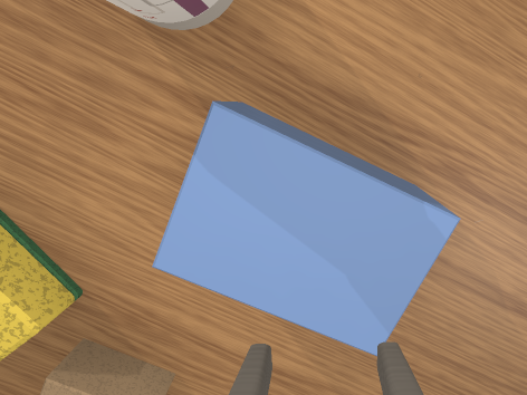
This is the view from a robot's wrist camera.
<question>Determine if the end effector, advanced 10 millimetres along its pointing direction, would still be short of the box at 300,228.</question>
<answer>yes</answer>
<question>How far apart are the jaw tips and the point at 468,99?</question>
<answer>My estimate: 123 millimetres.</answer>
